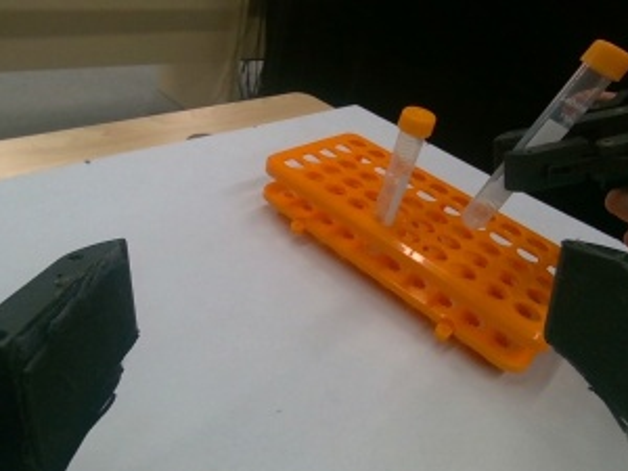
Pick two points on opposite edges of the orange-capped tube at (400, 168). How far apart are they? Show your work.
Actual size ~ 8.0 cm
Edges: (383, 221), (421, 108)
Apparent size = sqrt((421 - 383)**2 + (221 - 108)**2) = 119 px
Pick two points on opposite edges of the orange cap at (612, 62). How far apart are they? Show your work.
Actual size ~ 2.0 cm
Edges: (589, 48), (627, 71)
Apparent size = sqrt((627 - 589)**2 + (71 - 48)**2) = 44 px
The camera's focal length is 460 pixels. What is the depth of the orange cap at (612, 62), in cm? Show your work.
Depth = focal length * actual size / apparent size = 460 * 2.0 / 44 = 20.9 cm
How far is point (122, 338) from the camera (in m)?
0.09
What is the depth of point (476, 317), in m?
0.30
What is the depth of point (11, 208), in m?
0.33
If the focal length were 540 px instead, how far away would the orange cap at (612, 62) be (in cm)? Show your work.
Depth = focal length * actual size / apparent size = 540 * 2.0 / 44 = 24.5 cm
